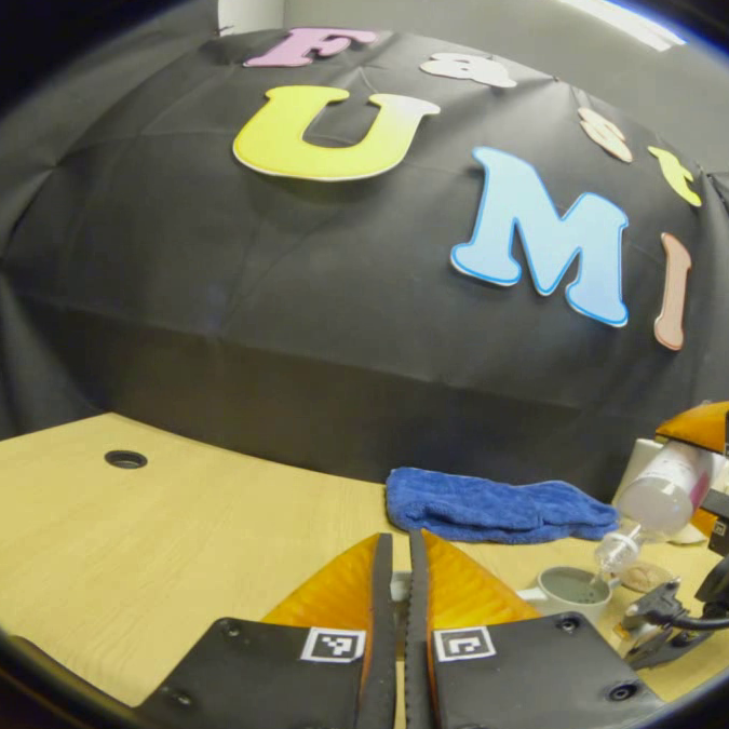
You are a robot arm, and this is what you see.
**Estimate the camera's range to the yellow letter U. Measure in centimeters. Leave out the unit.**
40.8

